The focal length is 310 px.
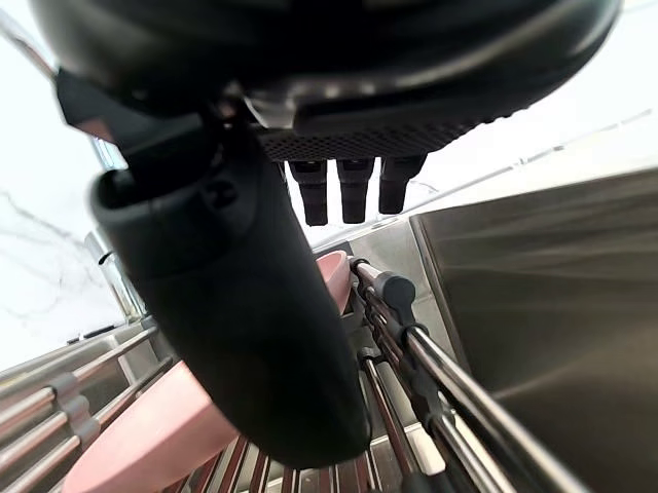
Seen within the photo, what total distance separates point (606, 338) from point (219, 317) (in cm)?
22.9

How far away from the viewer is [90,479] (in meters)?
0.11

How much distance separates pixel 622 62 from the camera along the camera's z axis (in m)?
0.47

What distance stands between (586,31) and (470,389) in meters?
0.06

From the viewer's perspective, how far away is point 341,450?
6.8 cm

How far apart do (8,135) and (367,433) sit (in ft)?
2.15

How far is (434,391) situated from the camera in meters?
0.08

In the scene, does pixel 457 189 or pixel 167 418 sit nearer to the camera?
pixel 167 418

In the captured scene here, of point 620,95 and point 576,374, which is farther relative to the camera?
point 620,95

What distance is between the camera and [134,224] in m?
0.05

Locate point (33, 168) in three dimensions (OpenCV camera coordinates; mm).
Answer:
(-447, -120, 449)

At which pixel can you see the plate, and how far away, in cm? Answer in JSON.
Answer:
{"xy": [155, 431], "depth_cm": 11.1}

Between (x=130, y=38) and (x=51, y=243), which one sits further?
(x=51, y=243)

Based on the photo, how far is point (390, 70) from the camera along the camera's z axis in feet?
0.15

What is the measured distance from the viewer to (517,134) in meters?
0.47

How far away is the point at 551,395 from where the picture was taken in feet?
0.73

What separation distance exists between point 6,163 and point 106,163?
153 mm

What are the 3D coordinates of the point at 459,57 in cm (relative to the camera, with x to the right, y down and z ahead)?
(1.7, -2.7, 4.4)
